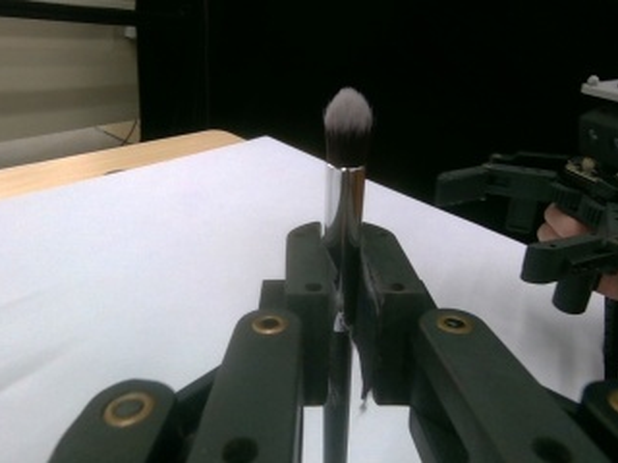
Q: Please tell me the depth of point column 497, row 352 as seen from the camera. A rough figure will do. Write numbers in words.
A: Sixty-one millimetres.
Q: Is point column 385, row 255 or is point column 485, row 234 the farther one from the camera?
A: Point column 485, row 234.
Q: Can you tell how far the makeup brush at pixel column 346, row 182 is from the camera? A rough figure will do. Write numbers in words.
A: Eighty-eight millimetres.
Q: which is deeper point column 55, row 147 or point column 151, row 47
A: Point column 55, row 147.
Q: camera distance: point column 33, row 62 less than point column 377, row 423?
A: No.
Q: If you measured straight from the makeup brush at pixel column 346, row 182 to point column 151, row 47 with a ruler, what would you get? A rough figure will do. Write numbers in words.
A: One thousand four hundred ten millimetres.
